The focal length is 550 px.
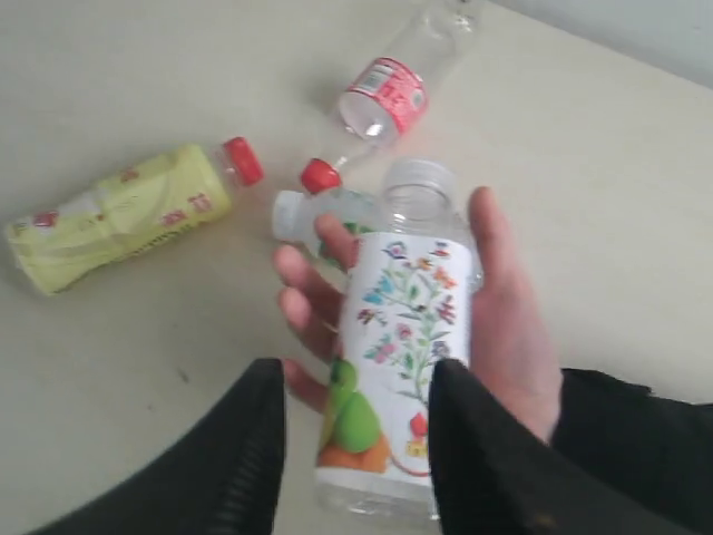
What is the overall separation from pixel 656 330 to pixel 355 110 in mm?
298

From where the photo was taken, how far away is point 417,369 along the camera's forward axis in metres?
0.228

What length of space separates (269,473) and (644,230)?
44.4cm

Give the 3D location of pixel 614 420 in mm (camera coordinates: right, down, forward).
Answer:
(122, 82, 260)

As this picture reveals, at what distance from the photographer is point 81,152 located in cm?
52.1

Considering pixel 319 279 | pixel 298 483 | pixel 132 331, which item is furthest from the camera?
pixel 132 331

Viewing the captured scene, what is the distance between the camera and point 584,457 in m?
0.254

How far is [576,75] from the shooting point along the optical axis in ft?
1.748

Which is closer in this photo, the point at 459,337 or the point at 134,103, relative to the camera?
the point at 459,337

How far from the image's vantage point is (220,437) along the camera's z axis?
0.084m

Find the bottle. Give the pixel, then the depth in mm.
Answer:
[401, 333], 234 mm

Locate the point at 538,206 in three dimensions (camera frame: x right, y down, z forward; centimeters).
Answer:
(15.8, -3.4, 47.3)

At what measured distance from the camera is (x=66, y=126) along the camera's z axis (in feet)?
1.757

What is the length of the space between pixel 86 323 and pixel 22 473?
114 millimetres

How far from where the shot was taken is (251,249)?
46.9 centimetres

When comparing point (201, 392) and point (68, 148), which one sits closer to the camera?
point (201, 392)

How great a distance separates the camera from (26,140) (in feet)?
1.740

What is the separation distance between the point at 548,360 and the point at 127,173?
0.346 meters
